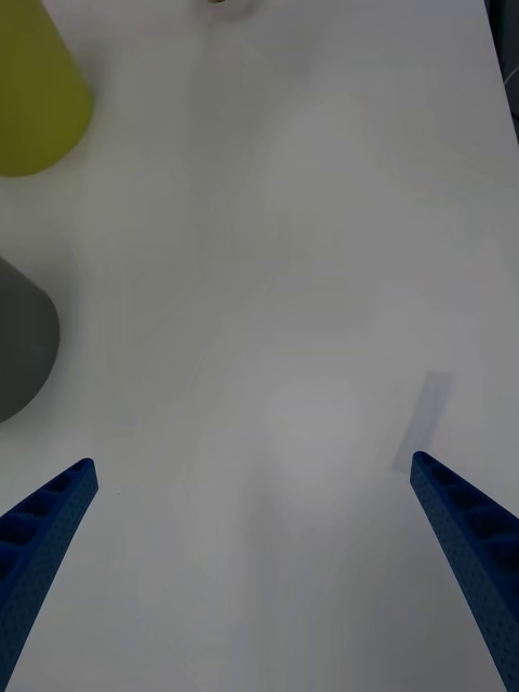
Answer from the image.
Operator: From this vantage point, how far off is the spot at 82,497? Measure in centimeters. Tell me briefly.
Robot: 14.5 cm, roughly.
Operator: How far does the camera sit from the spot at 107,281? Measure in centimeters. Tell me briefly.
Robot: I'd say 43.0 cm.
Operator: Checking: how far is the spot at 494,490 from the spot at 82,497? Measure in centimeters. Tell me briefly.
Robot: Straight line: 28.0 cm.
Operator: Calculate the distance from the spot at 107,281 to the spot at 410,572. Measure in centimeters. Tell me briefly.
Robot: 36.8 cm or so.
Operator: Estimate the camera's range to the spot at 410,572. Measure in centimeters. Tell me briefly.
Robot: 29.4 cm or so.
